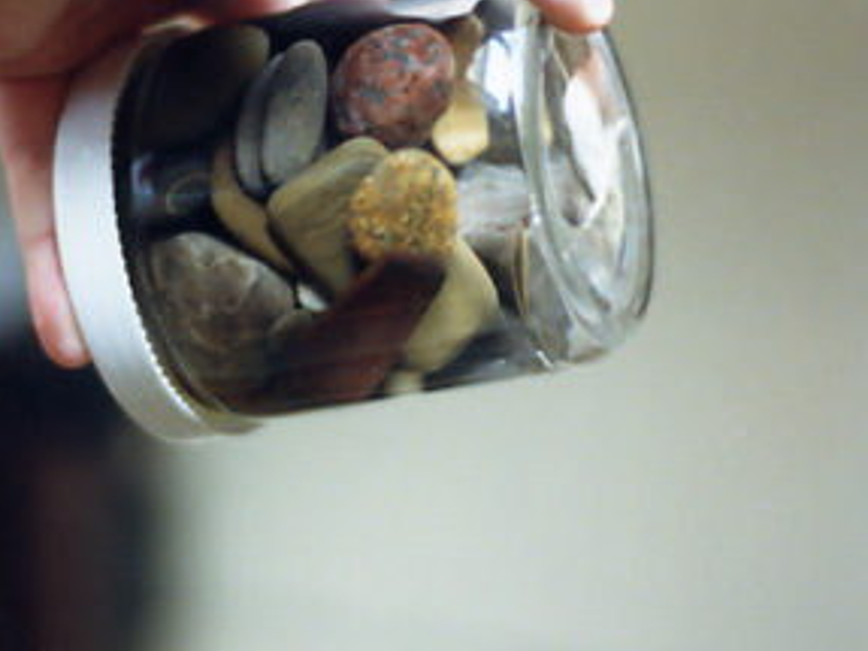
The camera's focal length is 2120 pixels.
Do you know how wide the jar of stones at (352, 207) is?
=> The true width of the jar of stones at (352, 207) is 75 mm.
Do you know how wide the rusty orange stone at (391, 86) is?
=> The true width of the rusty orange stone at (391, 86) is 21 mm.
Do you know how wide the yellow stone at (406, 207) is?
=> The true width of the yellow stone at (406, 207) is 21 mm.
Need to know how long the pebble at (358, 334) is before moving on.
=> The object referred to as the pebble at (358, 334) is roughly 39 mm long.
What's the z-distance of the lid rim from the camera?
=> The camera depth at the lid rim is 403 mm.
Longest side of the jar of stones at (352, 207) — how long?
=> The real-world length of the jar of stones at (352, 207) comes to approximately 110 mm.
